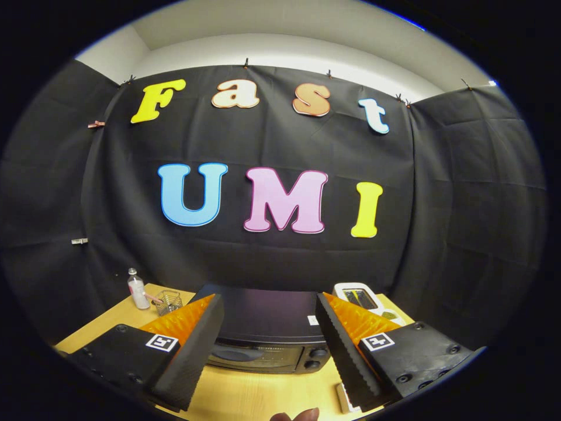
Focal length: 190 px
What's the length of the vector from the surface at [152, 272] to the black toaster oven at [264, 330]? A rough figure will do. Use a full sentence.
The estimated distance from the black toaster oven at [264, 330] to the surface at [152, 272] is 28 inches.

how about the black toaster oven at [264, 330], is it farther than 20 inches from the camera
no

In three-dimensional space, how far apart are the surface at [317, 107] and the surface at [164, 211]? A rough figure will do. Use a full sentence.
Between the surface at [317, 107] and the surface at [164, 211], the distance is 36 inches.

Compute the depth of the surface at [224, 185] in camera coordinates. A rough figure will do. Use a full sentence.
From the viewpoint of this photo, the surface at [224, 185] is 30 inches away.

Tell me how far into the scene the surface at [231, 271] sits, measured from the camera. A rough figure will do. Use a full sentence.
Relative to the camera, the surface at [231, 271] sits at a depth of 30 inches.

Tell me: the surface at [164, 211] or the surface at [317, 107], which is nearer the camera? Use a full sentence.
The nearer to the camera, of the surface at [164, 211] and the surface at [317, 107], is the surface at [164, 211].

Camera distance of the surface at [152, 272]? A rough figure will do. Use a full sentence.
The distance from the camera to the surface at [152, 272] is 27 inches.

